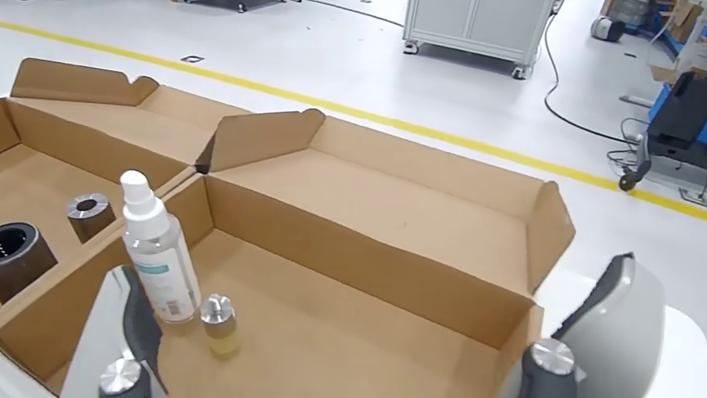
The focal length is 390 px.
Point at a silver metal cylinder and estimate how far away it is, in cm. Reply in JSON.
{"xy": [89, 217], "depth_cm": 35.2}
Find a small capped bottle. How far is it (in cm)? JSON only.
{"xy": [221, 326], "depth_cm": 30.0}
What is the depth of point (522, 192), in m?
0.491
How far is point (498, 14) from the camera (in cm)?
267.6
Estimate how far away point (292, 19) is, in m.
3.496
